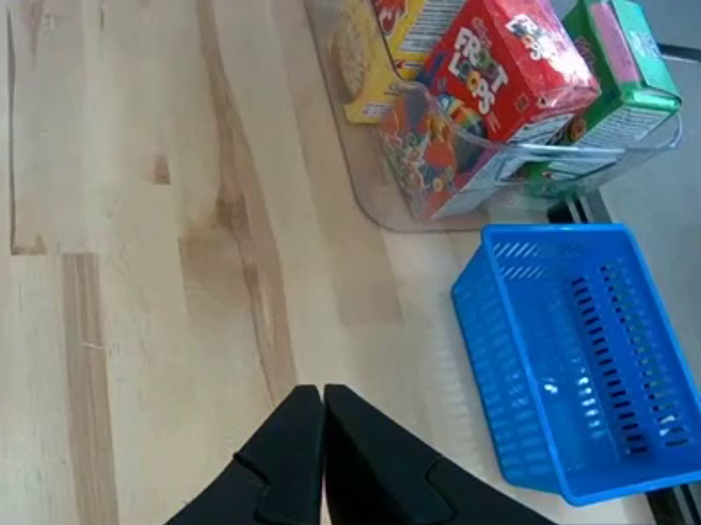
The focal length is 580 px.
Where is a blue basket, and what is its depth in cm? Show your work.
Location: (604, 436)
Edge pixels: (479, 386), (671, 332)
Size in pixels = √((671 - 479)² + (386 - 332)²) = 199 px
Actual size ≈ 11.7 cm
Depth = focal length · actual size / size in pixels = 580 · 11.7 / 199 = 34.1 cm
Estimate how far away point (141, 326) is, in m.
0.31
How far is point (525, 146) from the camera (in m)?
0.30
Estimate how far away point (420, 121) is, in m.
0.35
